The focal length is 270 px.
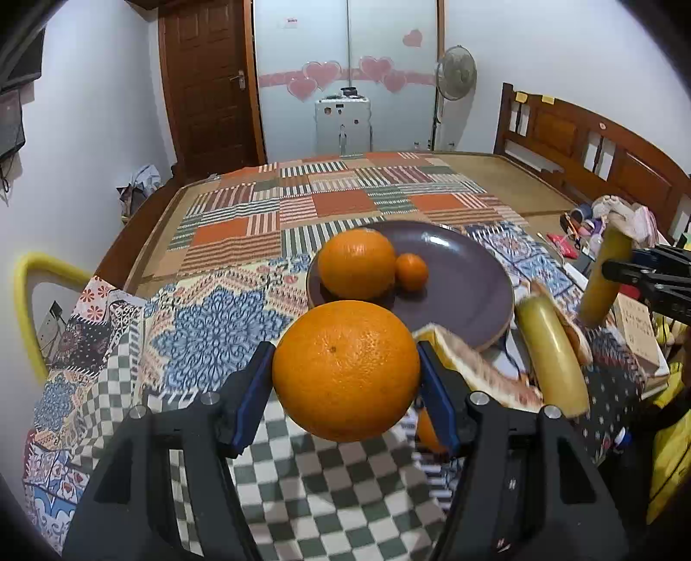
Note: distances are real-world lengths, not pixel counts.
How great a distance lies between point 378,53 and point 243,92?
4.094 ft

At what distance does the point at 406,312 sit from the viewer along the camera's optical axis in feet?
0.740

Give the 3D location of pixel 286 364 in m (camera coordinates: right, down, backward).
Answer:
(-0.023, 0.033, -0.095)

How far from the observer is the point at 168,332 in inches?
8.64

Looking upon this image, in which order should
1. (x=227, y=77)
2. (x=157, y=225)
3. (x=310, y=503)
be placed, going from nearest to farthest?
(x=310, y=503), (x=157, y=225), (x=227, y=77)

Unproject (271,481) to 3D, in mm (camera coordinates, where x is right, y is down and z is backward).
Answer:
(-48, 131, -128)

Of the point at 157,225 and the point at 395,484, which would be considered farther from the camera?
the point at 157,225

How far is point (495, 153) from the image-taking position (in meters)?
1.431

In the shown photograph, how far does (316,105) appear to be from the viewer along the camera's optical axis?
142.2 centimetres

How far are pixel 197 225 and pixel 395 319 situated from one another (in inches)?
33.41

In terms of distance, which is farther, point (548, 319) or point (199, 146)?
point (199, 146)

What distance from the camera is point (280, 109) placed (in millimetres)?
1654

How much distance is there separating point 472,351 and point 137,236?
2.966 ft

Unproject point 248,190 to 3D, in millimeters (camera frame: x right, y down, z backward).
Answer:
(-374, -337, -935)

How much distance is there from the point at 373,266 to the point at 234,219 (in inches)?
27.18

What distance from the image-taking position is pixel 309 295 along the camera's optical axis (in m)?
0.224

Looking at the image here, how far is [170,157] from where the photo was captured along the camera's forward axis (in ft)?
6.695

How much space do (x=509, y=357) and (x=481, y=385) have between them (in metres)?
0.095

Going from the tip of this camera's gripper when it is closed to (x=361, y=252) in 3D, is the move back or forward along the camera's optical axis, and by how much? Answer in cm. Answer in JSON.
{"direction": "forward", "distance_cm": 7.5}

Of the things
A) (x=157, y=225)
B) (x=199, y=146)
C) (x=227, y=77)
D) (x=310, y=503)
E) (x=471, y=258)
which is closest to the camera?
(x=310, y=503)

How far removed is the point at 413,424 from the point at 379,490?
52 millimetres

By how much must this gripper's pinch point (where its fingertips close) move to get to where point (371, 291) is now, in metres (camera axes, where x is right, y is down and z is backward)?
(0.021, -0.024, -0.085)

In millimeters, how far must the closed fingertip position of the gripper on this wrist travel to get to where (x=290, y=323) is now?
115

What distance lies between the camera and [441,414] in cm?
7.6

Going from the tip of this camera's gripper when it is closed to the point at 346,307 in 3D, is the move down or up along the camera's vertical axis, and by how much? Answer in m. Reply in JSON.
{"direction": "up", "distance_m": 0.023}

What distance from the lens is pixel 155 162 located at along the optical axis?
5.815ft

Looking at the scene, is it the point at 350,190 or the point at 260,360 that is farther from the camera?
the point at 350,190
